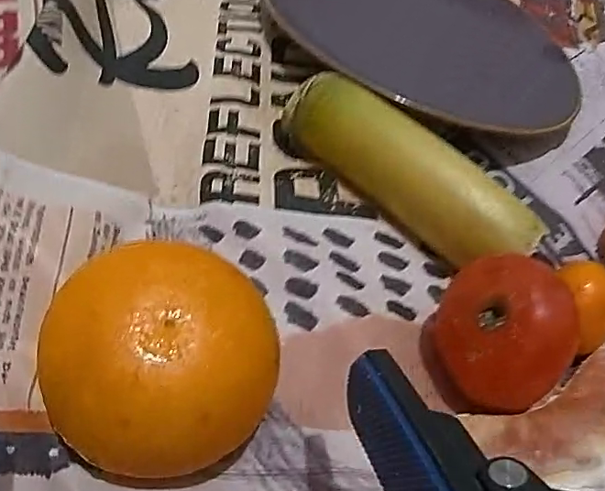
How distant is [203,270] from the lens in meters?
0.136

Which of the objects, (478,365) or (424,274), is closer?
(478,365)

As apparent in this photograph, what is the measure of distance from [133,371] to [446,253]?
0.418 feet

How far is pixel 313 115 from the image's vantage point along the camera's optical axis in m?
0.218

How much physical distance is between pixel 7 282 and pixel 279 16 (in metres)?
0.182

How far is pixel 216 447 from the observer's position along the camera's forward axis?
0.130 metres

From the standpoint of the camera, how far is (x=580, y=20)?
0.396m

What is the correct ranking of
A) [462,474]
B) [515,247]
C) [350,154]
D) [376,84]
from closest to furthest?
[462,474] < [515,247] < [350,154] < [376,84]

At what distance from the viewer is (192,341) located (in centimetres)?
12.5

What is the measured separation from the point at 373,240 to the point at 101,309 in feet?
0.375

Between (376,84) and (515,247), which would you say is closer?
(515,247)

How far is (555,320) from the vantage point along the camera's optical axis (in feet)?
0.505

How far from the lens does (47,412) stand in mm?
128

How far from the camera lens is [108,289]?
126mm

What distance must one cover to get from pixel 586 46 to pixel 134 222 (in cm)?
35.5

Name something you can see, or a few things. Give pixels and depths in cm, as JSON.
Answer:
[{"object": "purple plate", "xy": [422, 43], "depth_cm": 30.6}, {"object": "large orange", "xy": [159, 358], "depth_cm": 12.1}]

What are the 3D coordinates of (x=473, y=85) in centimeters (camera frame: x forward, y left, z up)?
(29.0, -9.6, 8.4)

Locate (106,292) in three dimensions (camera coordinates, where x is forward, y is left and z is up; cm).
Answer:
(12.5, 4.5, -1.1)
